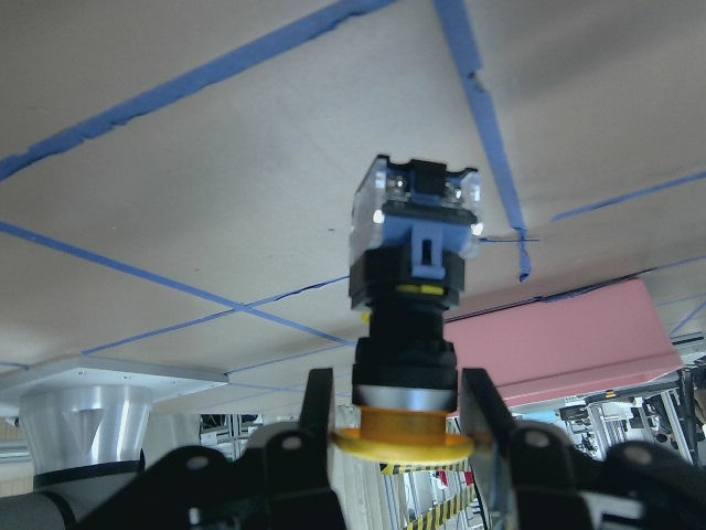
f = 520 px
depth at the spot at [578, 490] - 8.7 centimeters
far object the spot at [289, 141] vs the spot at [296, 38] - the spot at [289, 141]
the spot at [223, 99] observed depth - 20.0 centimeters
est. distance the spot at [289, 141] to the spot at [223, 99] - 4.0 centimeters
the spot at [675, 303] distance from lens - 75.0 centimeters
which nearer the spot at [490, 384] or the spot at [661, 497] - the spot at [661, 497]
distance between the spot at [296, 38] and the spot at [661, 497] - 16.5 centimeters
